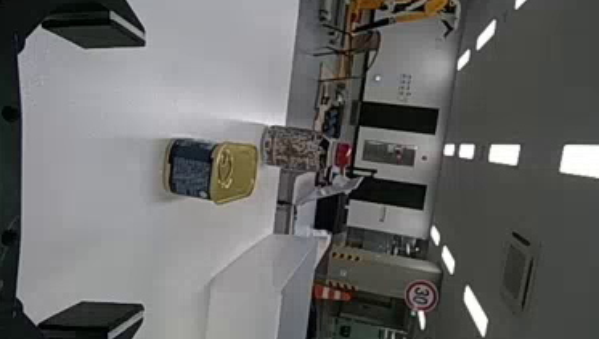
> Need depth of pixel (384, 198) from the camera.
[1] 864 cm
[2] 1807 cm
1
> How far is pixel (593, 7) from me, looking through this camera?
[1] 200 cm
[2] 319 cm
2
> How far is pixel (593, 7) from pixel (413, 230)?
[1] 111 cm
[2] 347 cm
[3] 613 cm
[4] 197 cm
3
> How much extra distance from the camera does pixel (158, 134) have compared with pixel (90, 140)?
[1] 7 cm
[2] 3 cm
[3] 29 cm
[4] 14 cm
1
> Work out which of pixel (413, 230) and pixel (553, 155) is closer to the camera.
[1] pixel (413, 230)
[2] pixel (553, 155)
2
> What's the depth to pixel (270, 317)?
[1] 150 cm
[2] 22 cm
[3] 79 cm
[4] 42 cm
4
> how far between pixel (384, 198) and pixel (90, 140)
[1] 556 cm
[2] 875 cm
2
